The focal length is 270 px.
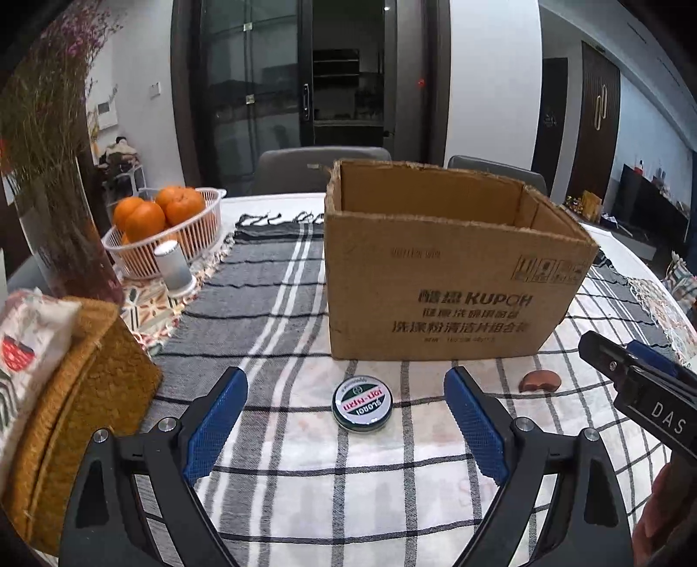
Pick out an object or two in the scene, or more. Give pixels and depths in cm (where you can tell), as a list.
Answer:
- open cardboard box (453,279): 18.0 cm
- small round green tin (362,403): 19.9 cm
- printed cloth (30,356)
- small white cylinder (174,268): 30.8 cm

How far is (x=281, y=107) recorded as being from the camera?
3.967 feet

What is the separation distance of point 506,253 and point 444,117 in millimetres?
1387

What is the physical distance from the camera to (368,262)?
6.92 inches

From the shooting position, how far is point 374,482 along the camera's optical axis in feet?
0.537

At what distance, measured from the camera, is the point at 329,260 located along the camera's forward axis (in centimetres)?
17.7

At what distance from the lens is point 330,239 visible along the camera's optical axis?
0.547 feet

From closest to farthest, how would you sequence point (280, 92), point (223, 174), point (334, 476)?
point (334, 476) < point (280, 92) < point (223, 174)

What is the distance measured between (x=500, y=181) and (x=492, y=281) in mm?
165

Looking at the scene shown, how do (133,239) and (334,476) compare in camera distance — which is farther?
(133,239)

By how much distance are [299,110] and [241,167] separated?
512 millimetres

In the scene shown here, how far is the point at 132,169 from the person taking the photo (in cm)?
111.7

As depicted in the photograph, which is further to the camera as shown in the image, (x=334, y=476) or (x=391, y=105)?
(x=391, y=105)

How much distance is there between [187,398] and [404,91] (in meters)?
1.728

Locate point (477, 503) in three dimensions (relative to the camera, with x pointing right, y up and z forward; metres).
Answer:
(0.101, -0.158, 0.139)

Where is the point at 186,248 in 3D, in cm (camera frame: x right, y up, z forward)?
(-25.9, 7.8, 37.7)

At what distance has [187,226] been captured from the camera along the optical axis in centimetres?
35.2

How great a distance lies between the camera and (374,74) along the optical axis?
2510 millimetres
